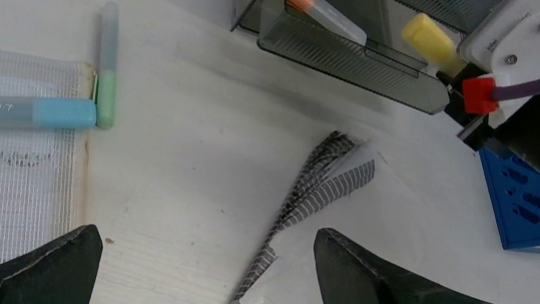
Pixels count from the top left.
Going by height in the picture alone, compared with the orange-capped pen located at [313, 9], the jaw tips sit lower.
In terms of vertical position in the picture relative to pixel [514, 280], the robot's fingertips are further up.
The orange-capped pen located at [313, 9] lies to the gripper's right.
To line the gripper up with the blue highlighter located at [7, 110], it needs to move 15 cm left.
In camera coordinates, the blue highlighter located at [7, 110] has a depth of 29 cm.
